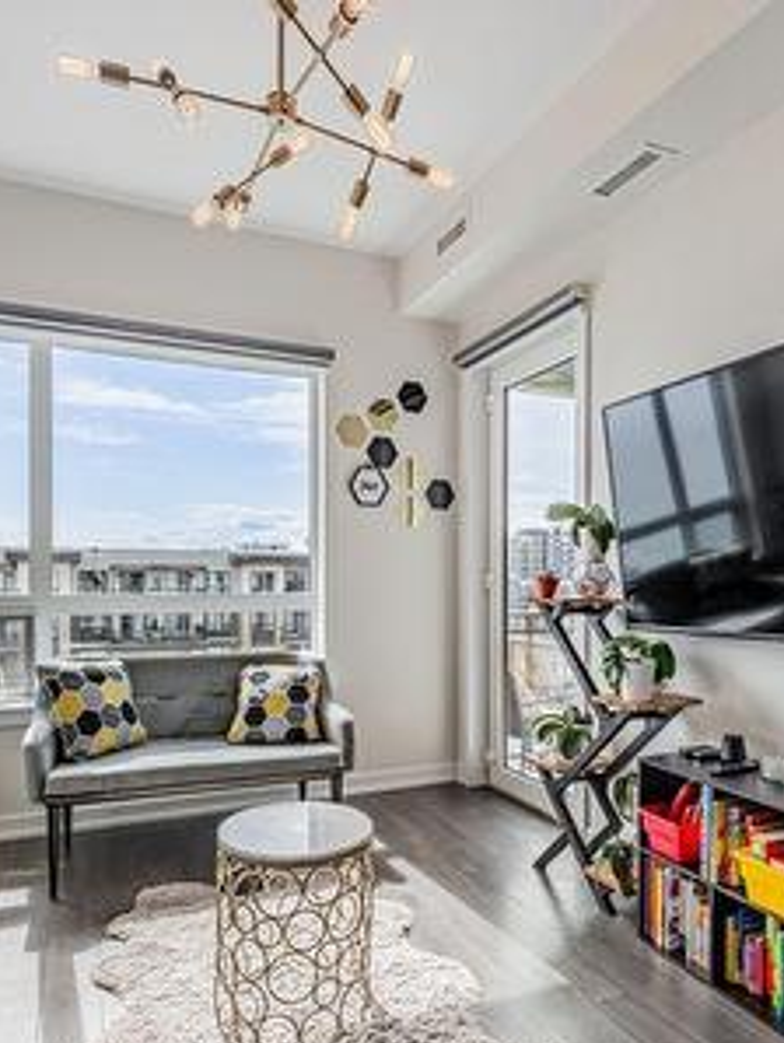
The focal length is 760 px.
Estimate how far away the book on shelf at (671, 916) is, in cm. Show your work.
Edges: (649, 858), (706, 976)
Physical size ≈ 41.2 cm
Apparent size = √((706 - 649)² + (976 - 858)²) = 131 px
Distance = focal length · physical size / apparent size = 760 · 41.2 / 131 = 239.0 cm
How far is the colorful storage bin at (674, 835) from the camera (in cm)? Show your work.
Edges: (641, 834), (701, 834)
Physical size ≈ 18.6 cm
Apparent size = 701 - 641 = 60 px
Distance = focal length · physical size / apparent size = 760 · 18.6 / 60 = 235.6 cm
